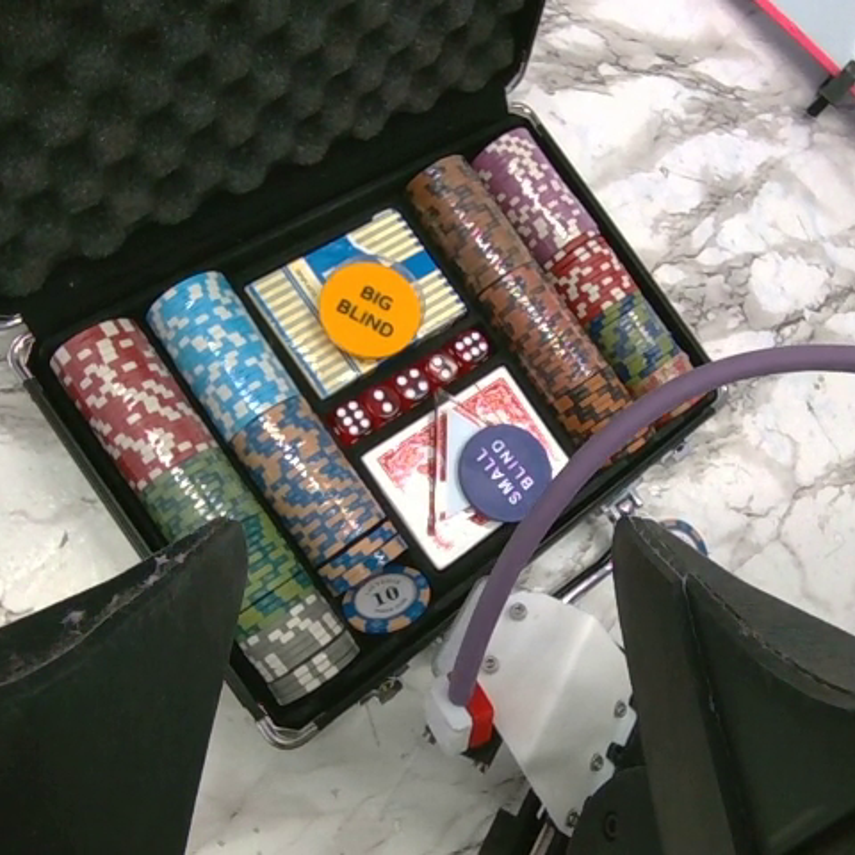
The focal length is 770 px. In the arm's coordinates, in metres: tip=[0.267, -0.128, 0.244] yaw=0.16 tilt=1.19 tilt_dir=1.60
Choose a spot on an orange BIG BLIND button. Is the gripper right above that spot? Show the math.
Orange BIG BLIND button: pixel (371, 301)
Where the gripper would land: (304, 608)
Error right in the picture ≈ 0.024 m
Error up in the picture ≈ 0.143 m
Picture right, in the arm's axes = (cos(yaw), sin(yaw)) = (cos(0.16), sin(0.16)) = (0.987, 0.159)
Picture up, in the arm's axes = (-sin(yaw), cos(yaw)) = (-0.159, 0.987)
Move = error right · picture right + error up · picture up = 0.024 · (0.987, 0.159) + 0.143 · (-0.159, 0.987) = (0.001, 0.145) m
Goal = tip + move = (0.267, -0.128) + (0.001, 0.145) = (0.268, 0.017) m
Distance to move = √(0.001² + 0.145²) = 0.145 m
Lined up (within 0.02 m)? 0.145 ≥ 0.02, so no
